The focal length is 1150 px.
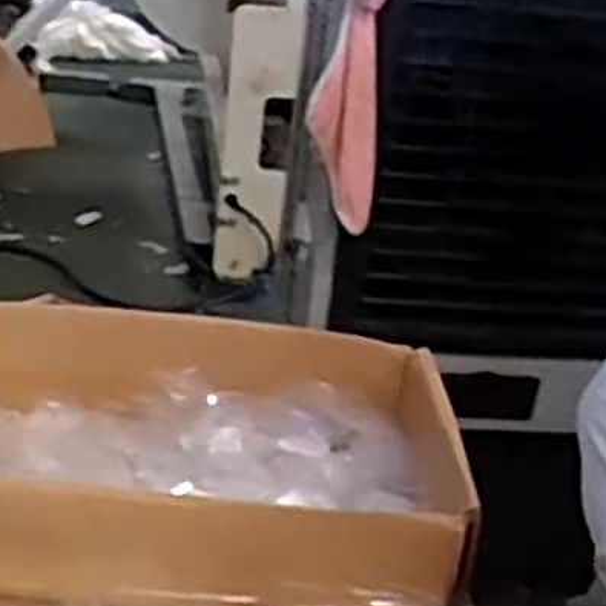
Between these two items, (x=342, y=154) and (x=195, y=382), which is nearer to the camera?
(x=195, y=382)

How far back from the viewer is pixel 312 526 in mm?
1015

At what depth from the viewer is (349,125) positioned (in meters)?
1.913

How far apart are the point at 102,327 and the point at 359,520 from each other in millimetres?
475

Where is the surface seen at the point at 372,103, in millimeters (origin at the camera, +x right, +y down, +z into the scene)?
(111, -324, 1904)

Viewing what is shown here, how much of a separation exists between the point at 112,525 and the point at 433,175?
120.8 centimetres

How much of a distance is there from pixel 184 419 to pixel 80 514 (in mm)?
323

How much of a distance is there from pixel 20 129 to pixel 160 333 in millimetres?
435

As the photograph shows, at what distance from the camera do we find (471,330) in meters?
2.219

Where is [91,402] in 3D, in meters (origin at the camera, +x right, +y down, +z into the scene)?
(-0.253, 0.119, 1.358)

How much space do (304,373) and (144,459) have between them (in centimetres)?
21.6

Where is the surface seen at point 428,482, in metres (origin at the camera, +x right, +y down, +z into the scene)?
(0.145, 0.207, 1.332)

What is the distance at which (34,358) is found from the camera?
1.333 m

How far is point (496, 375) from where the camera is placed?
2.209 meters

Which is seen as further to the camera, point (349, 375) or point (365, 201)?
point (365, 201)

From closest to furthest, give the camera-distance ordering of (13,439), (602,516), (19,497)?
(602,516), (19,497), (13,439)

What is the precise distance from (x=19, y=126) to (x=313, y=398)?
601mm

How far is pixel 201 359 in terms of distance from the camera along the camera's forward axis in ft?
4.460

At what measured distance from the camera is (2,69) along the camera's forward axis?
1587mm

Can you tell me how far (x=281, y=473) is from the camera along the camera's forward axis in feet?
4.114

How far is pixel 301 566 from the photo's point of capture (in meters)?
1.018

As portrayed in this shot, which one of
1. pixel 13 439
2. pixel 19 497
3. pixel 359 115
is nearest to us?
pixel 19 497
